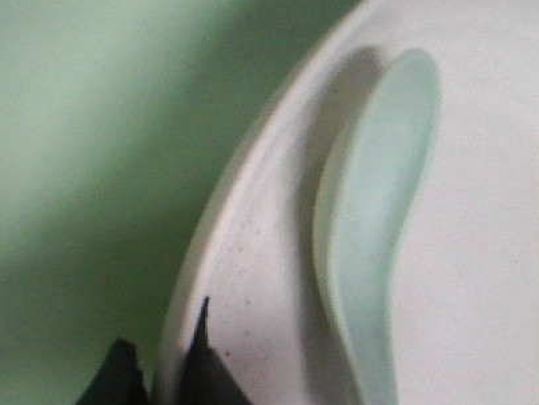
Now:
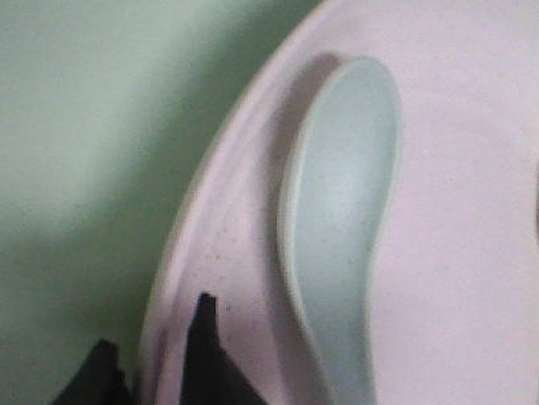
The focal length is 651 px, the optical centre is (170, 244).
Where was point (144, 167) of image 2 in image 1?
[183, 199]
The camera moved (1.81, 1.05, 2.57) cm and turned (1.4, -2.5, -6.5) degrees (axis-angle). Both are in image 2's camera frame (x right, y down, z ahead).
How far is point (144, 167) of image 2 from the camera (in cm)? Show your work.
In image 1: (183, 199)
Lens distortion: small
With the camera's turn undone = (183, 199) rotated by (-1.4, 2.5, 6.5) degrees = (215, 218)
Shift in x = 215 - 144 = 71 px
Pixels from centre = 215 - 170 = 45 px
Depth = (focal length · move right - pixels from centre · move ahead) / shift = (651 · 1.81 - 45 · 2.57) / 71 = (1178.31 - 115.65) / 71 = 1062.66 / 71 = 15.0 cm
